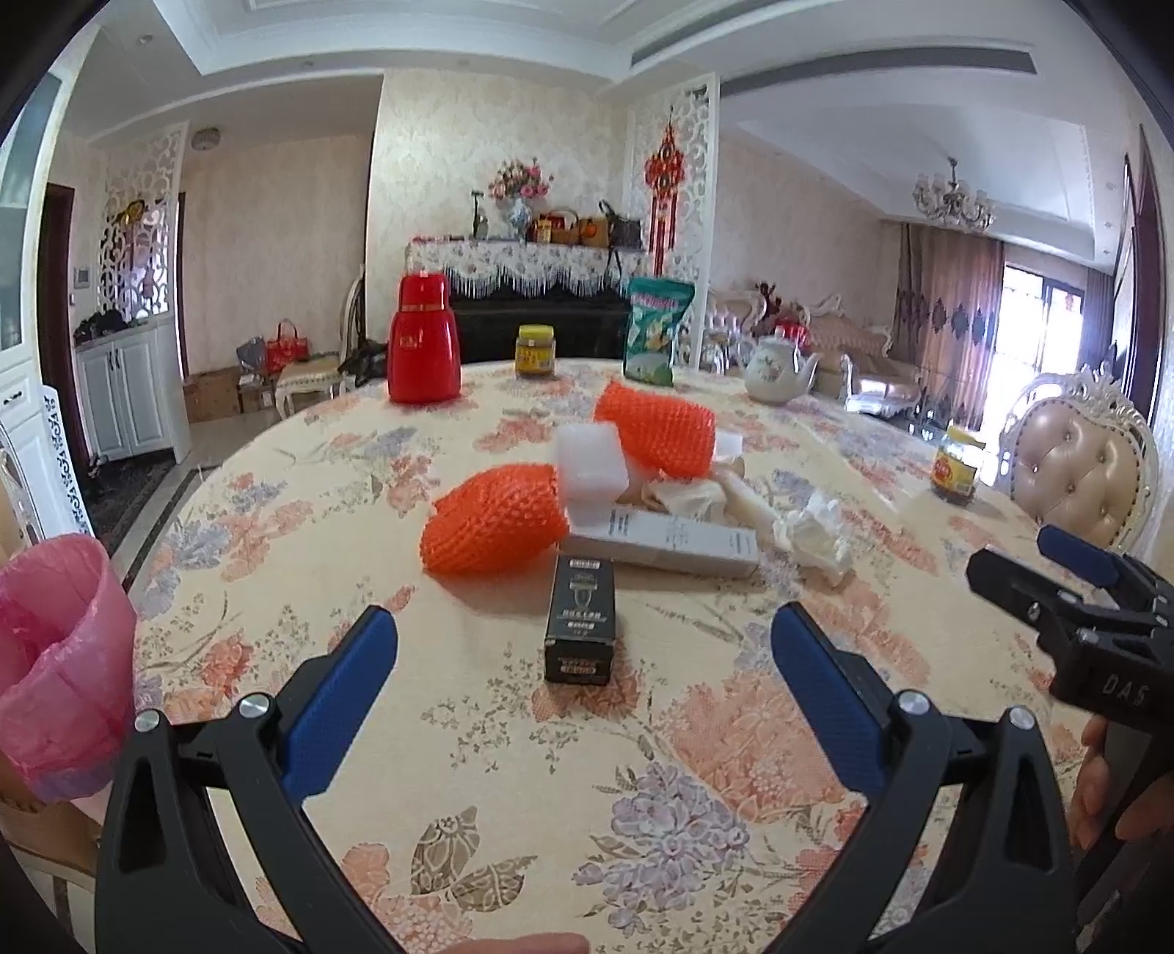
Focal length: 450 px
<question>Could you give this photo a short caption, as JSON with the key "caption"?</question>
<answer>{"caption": "Packaging and household items on a floral-covered dining table in an ornate home"}</answer>
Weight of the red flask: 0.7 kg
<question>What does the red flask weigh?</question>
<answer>0.7 kg</answer>
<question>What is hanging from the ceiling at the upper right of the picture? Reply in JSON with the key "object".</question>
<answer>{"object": "chandelier"}</answer>
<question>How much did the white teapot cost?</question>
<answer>Can't tell from the photo.</answer>
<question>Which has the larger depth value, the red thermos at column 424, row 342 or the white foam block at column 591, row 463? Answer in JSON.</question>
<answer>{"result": "red thermos"}</answer>
